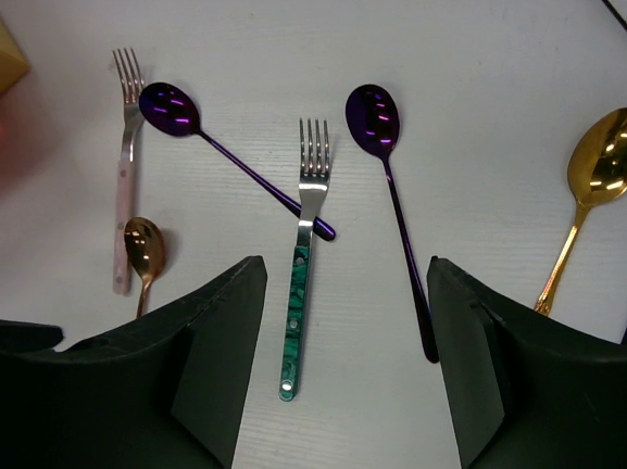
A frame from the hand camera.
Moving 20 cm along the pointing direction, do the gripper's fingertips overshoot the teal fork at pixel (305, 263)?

Yes

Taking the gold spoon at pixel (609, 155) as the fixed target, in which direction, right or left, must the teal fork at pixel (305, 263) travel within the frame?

Right

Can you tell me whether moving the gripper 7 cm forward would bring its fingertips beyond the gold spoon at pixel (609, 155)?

No

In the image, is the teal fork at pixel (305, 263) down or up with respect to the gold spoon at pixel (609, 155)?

Down

